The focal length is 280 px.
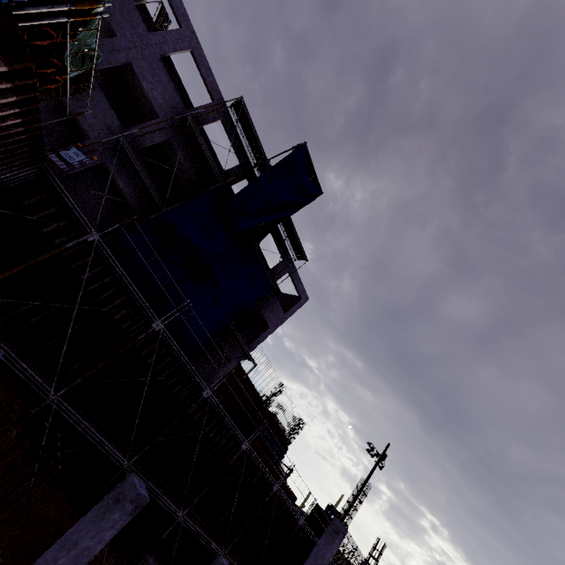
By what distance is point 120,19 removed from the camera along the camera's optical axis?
14891mm

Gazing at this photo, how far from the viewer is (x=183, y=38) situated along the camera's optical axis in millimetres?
16875

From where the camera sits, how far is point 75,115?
7422 mm

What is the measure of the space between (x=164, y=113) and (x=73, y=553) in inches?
756

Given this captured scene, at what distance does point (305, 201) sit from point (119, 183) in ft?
40.0

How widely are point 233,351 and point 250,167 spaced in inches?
536

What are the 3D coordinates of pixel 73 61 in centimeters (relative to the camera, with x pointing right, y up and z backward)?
(-427, 452, -577)

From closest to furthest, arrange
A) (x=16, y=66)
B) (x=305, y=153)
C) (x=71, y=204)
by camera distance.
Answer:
1. (x=16, y=66)
2. (x=71, y=204)
3. (x=305, y=153)

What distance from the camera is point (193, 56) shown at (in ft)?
57.3

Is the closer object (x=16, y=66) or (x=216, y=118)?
(x=16, y=66)

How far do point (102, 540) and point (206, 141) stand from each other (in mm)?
23361

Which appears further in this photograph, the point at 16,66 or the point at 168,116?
the point at 168,116

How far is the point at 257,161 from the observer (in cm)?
2023

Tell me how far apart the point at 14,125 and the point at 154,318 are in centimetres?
783

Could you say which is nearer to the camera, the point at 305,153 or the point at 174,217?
the point at 174,217

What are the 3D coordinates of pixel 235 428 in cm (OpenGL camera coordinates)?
(-251, -778, -1504)

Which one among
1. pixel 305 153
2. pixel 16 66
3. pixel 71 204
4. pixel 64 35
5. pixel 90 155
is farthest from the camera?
pixel 305 153

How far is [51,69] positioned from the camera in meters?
5.33

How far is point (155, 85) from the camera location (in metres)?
16.2

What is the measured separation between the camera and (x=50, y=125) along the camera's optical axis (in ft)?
54.4

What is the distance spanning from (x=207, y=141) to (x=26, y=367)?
766 inches

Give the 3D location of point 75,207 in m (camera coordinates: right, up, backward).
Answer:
(-6.76, 2.47, -9.23)

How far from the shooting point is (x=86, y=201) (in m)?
18.0
